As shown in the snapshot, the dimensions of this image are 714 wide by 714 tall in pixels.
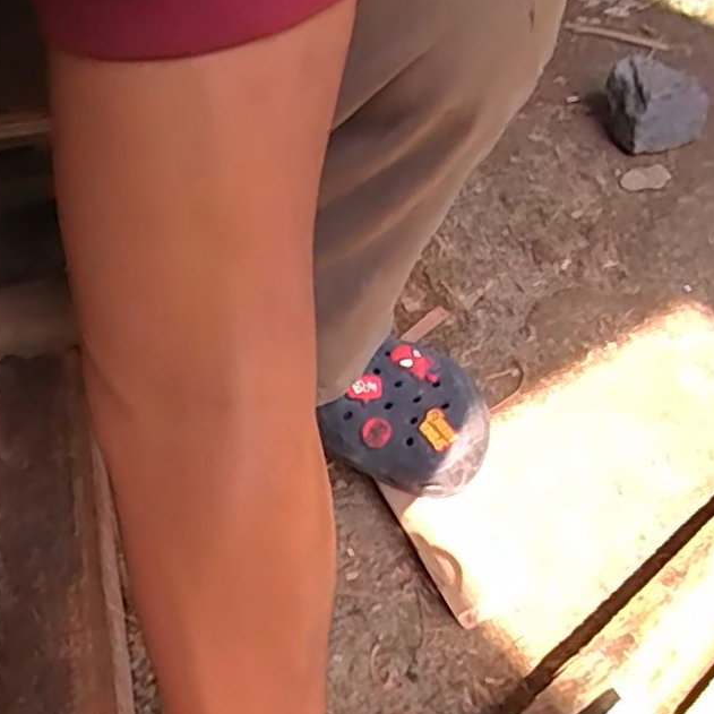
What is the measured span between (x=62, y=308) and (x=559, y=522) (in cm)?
45.8

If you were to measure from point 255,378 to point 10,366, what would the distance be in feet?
1.517

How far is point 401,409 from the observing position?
1.810ft

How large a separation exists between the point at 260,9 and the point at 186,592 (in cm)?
16.8

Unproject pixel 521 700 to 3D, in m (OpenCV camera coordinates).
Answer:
(0.112, 0.235, 0.512)

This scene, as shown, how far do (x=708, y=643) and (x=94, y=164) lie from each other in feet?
1.577

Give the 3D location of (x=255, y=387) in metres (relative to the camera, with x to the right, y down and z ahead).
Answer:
(-0.028, 0.009, 0.216)

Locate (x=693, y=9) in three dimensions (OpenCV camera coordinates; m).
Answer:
(0.462, -0.476, 1.070)

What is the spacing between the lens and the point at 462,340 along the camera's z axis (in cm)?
73.3

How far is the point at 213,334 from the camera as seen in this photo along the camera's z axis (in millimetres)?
208

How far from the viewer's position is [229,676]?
0.252 m

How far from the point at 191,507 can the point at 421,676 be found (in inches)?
14.21

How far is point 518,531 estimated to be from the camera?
0.602 meters

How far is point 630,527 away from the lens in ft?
1.937

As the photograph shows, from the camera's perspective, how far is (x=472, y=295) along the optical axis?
0.767 meters

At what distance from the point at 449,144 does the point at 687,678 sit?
386mm

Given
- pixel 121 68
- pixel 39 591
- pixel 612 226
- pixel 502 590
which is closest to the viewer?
pixel 121 68

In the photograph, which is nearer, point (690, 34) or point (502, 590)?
point (502, 590)

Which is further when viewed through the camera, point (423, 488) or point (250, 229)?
point (423, 488)

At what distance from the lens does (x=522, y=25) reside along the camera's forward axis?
0.794ft

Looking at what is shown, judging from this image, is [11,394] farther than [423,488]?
Yes

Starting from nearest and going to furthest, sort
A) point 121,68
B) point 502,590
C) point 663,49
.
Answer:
1. point 121,68
2. point 502,590
3. point 663,49

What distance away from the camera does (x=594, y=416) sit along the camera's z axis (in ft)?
2.142
